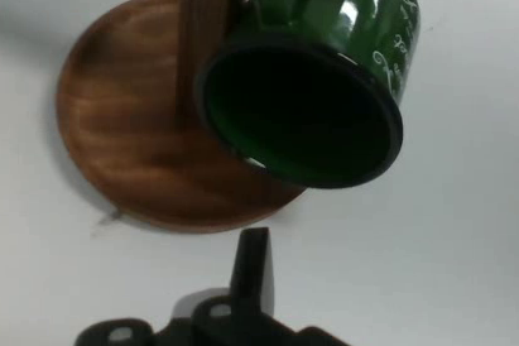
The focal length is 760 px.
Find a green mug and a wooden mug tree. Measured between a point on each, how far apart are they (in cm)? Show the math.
Green mug: pixel (302, 90), depth ≈ 40.0 cm
Wooden mug tree: pixel (130, 129), depth ≈ 41.1 cm
Gap across the image ≈ 9.5 cm
Depth gap = 41.1 - 40.0 = 1.1 cm
Straight-line distance = √(gap across the image² + depth gap²) = √(9.5² + 1.1²) = 9.6 cm
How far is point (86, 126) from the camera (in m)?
0.41
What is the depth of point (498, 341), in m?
0.41
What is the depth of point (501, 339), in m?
0.41
